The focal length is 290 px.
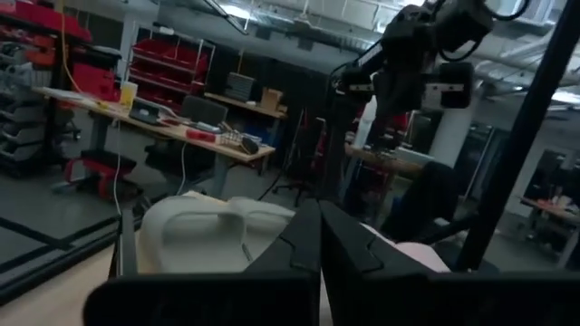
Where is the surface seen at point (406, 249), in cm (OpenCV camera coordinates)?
(15.5, 11.4, 39.7)

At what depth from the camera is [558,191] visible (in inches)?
158.65

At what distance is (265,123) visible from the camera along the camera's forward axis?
433.7 cm

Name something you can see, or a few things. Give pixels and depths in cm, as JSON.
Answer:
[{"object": "grey slide", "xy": [204, 227], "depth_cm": 33.6}]

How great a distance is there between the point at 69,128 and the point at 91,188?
834 mm

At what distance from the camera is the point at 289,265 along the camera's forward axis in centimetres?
6.1

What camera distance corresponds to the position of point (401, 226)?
215.6 centimetres

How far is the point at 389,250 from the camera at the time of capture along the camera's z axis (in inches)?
2.67

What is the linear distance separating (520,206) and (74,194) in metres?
5.58

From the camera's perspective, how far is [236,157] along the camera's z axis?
6.828ft

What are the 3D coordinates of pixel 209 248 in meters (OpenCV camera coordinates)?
(-0.094, 0.095, 0.334)

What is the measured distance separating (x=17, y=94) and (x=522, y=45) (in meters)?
5.20

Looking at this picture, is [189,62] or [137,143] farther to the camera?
[189,62]

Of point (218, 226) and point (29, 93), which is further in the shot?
point (29, 93)

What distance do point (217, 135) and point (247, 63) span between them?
266.5 cm

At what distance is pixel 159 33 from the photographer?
460.8 cm

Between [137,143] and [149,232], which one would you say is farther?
[137,143]

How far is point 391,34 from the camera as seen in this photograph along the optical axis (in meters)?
0.41
